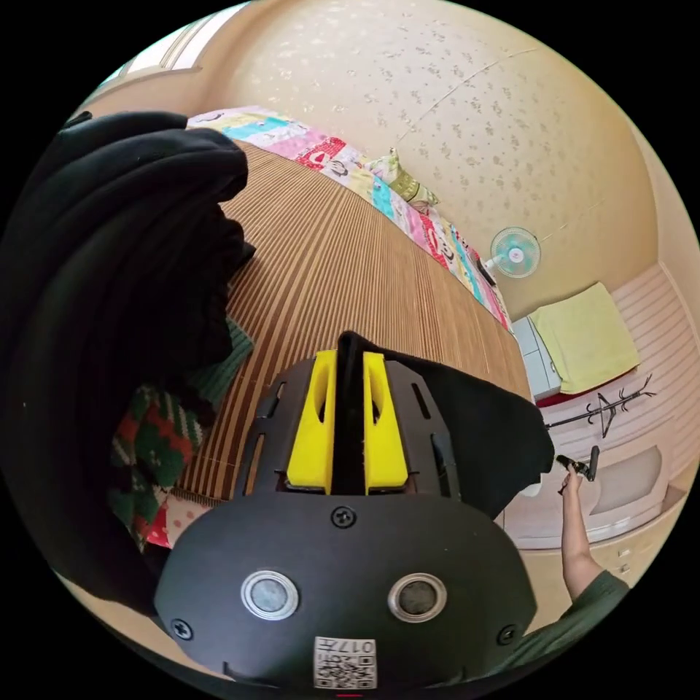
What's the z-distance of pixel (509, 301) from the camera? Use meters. 1.987 meters
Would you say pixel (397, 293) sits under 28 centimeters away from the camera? no
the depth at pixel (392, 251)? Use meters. 0.642 meters
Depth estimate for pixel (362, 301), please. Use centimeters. 44.9 centimeters
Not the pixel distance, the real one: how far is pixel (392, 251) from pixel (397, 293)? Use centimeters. 20.1 centimeters
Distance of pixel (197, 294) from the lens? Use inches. 5.7 inches
